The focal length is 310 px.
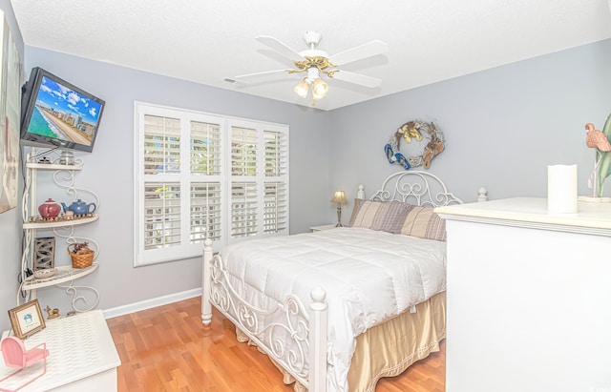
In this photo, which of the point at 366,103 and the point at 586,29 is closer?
the point at 586,29

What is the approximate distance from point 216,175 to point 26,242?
187 cm

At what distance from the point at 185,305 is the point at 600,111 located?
4419 mm

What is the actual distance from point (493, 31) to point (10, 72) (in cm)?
314

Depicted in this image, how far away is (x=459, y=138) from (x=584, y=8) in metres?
1.57

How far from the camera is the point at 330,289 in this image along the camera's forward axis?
1.85 m

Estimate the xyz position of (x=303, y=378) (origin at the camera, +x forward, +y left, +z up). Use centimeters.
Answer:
(186, 1, -110)

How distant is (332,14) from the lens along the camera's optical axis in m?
2.16

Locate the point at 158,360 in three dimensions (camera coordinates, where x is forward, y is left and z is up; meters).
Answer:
(2.40, 1.15, -1.28)

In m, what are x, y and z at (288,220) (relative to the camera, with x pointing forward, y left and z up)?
(4.60, 0.25, -0.37)

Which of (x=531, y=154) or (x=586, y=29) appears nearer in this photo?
(x=586, y=29)

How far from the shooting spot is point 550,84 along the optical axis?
288 cm

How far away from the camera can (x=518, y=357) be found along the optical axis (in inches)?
39.6

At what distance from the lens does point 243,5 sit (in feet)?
6.81

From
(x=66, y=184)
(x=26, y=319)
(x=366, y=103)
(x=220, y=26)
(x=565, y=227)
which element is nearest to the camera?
(x=565, y=227)

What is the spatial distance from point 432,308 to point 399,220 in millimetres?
1254

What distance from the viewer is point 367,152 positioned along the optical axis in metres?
4.56

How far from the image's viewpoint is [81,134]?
2.81m

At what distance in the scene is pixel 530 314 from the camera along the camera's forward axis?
0.98 meters

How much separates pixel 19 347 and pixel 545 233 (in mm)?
2076

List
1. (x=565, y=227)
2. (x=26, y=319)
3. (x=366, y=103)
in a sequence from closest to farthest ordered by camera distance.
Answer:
(x=565, y=227), (x=26, y=319), (x=366, y=103)

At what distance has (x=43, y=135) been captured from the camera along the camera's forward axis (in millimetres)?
2422

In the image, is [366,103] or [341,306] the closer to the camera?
[341,306]
